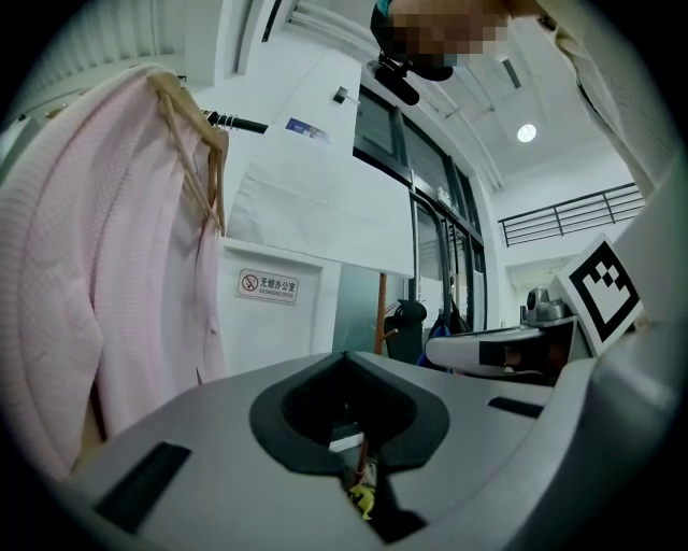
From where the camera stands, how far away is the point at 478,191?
125.06 inches

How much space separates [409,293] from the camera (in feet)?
5.104

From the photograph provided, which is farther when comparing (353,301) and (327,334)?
(353,301)

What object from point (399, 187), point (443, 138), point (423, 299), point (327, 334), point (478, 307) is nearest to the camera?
point (399, 187)

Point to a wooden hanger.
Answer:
[199, 145]

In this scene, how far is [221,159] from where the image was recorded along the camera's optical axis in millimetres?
264

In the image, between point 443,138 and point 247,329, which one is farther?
point 443,138

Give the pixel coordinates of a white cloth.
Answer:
(323, 205)

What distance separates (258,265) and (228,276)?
0.436 ft

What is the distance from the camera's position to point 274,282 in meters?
0.673

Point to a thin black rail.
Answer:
(240,124)

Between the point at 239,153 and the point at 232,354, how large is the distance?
913 millimetres

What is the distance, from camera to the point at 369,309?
131.4cm

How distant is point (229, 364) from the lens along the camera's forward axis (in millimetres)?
539

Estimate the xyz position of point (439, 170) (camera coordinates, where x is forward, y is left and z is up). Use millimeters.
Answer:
(2737, -2004, 2076)

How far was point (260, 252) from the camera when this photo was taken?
0.631 metres

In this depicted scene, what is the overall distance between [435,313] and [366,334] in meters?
0.976

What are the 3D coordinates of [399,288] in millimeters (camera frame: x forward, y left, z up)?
(1504, -554, -166)

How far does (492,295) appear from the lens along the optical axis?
221.0 cm

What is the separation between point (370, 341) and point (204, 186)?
137.5cm
